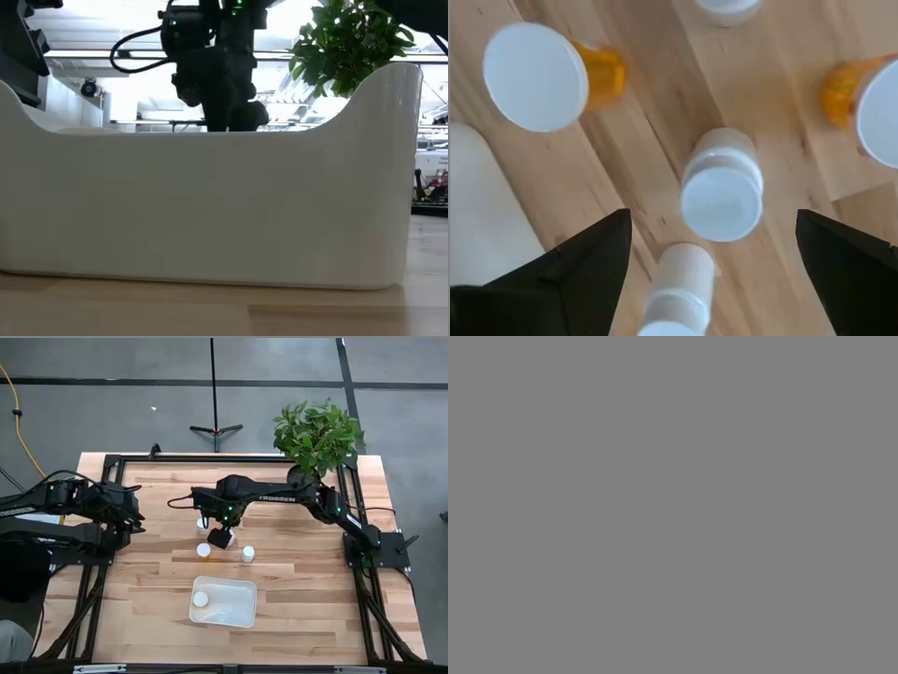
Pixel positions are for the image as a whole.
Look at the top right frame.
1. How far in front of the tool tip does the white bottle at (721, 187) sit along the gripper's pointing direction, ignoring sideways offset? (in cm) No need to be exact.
2 centimeters
